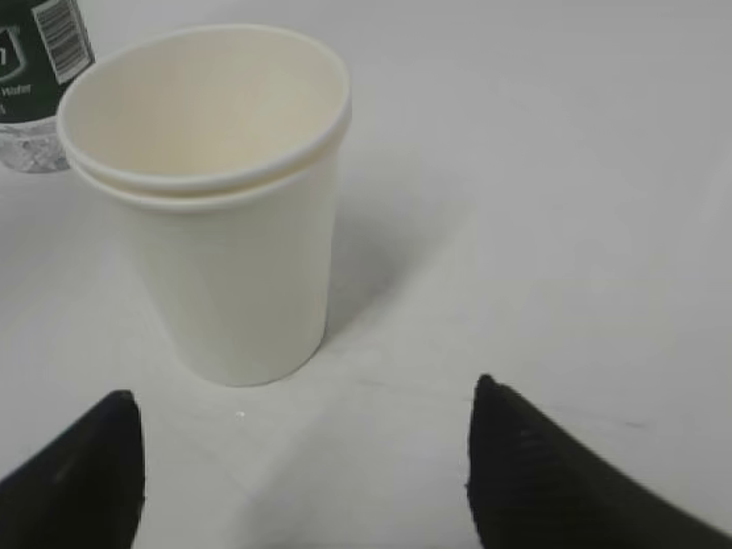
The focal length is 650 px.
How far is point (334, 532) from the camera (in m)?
0.173
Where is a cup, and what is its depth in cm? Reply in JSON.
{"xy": [218, 218], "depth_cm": 14.7}
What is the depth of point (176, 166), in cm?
20.0
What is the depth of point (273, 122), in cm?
19.7
